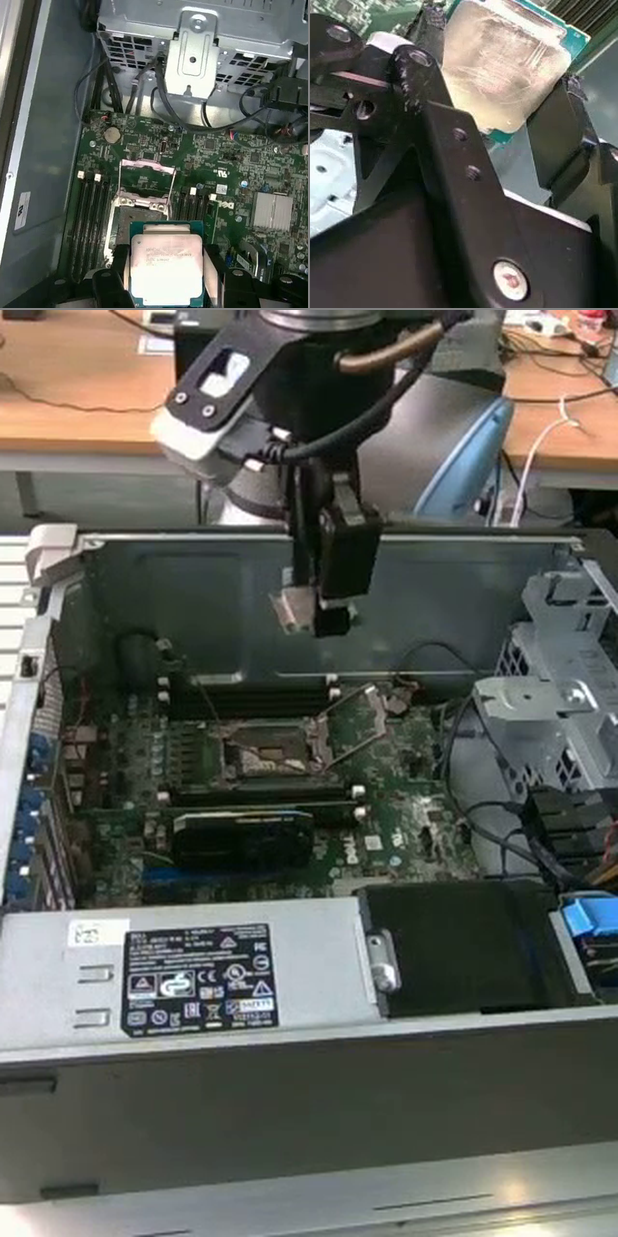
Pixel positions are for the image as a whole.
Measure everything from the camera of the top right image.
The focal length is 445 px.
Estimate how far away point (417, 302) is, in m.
0.060
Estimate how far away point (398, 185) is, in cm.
9.2
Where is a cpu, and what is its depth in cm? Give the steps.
Location: (503, 64)
Edge pixels: (445, 30), (548, 92)
Size in pixels = √((548 - 445)² + (92 - 30)²) = 120 px
Actual size ≈ 4.1 cm
Depth = focal length · actual size / size in pixels = 445 · 4.1 / 120 = 15.2 cm
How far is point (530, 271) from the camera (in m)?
0.066
